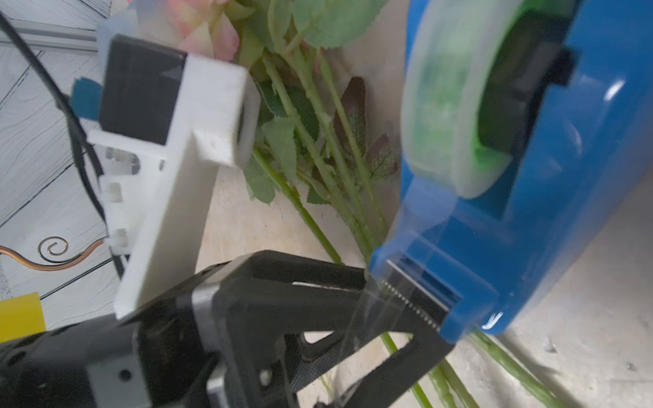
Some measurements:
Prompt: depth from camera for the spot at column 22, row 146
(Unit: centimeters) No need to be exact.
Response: The spot at column 22, row 146 sits about 56 cm away.

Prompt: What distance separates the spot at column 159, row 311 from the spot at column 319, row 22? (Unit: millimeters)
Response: About 115 mm.

